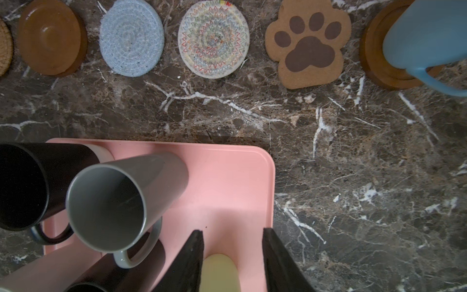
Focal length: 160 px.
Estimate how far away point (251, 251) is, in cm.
26.0
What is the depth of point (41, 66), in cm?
26.1
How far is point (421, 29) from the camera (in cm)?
16.8
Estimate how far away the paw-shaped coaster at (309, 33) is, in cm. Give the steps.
Physical span: about 11.0 cm
Opposite edges: (265, 44), (344, 44)
Span in pixels = 344 - 265 = 79 px
Depth = focal length * physical span / span in pixels = 160 * 11.0 / 79 = 22.3 cm
